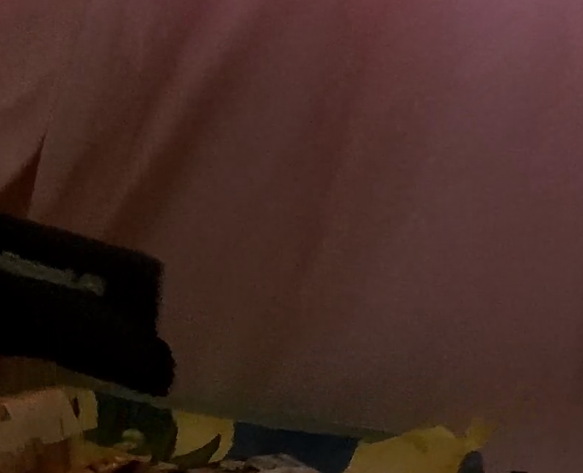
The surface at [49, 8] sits 46.3 cm from the camera.
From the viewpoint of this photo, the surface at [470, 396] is 41.6 cm away.
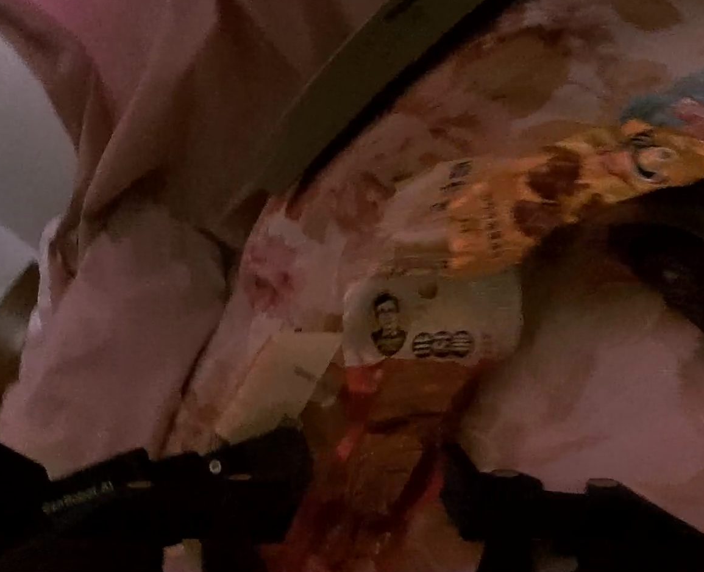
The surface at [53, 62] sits 46.7 cm from the camera.
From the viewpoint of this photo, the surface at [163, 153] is 45.0 cm away.
